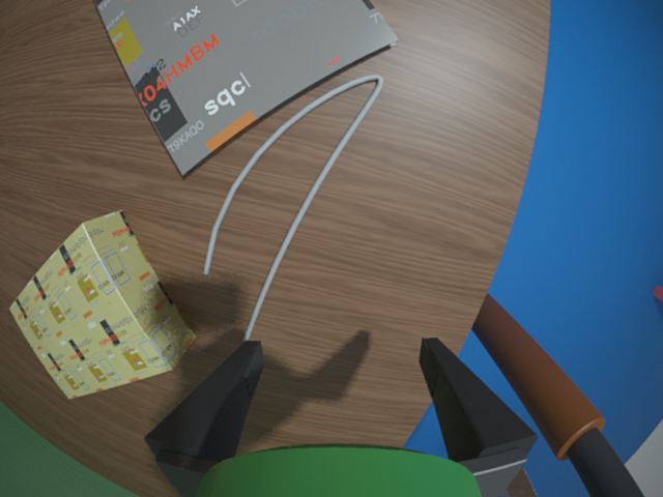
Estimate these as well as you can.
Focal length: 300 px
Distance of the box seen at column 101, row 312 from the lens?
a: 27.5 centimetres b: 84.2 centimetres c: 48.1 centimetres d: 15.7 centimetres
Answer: d
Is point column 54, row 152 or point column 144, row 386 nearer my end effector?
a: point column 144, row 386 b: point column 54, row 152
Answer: a
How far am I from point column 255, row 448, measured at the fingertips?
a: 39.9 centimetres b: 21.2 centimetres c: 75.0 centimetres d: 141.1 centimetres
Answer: b
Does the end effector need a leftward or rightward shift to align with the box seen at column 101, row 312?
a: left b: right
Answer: a
